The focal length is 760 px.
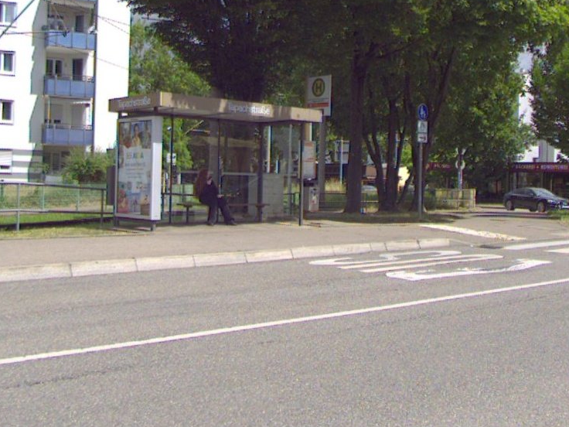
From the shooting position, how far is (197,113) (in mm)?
16496

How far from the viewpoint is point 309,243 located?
12.9 meters

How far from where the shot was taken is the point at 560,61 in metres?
25.7

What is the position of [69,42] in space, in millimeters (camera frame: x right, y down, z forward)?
(-12437, -9466, 42835)

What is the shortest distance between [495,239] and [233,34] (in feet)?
22.9

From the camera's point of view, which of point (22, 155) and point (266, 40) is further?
point (22, 155)

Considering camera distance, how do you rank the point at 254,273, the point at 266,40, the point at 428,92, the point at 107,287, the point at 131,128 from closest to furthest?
the point at 107,287
the point at 254,273
the point at 131,128
the point at 266,40
the point at 428,92

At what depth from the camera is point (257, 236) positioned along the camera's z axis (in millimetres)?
13162

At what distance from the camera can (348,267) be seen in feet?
36.6

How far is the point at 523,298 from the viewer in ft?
28.9

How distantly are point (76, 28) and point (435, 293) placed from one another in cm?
3817

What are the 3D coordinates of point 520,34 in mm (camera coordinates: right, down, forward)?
(6335, -4644, 20722)

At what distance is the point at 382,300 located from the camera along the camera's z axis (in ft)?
27.8

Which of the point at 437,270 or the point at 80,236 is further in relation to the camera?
the point at 80,236

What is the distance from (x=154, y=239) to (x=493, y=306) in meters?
5.79

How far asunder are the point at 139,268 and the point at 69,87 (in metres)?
35.2

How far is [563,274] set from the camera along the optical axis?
36.2 ft

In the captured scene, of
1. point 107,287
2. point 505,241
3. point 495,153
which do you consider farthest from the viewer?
point 495,153

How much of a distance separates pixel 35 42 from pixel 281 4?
3102cm

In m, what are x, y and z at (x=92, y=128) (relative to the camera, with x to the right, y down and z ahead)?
(-11.59, -4.90, 44.96)

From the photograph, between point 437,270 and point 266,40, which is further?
point 266,40

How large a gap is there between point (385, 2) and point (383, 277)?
10.1 metres

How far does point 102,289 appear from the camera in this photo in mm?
8521
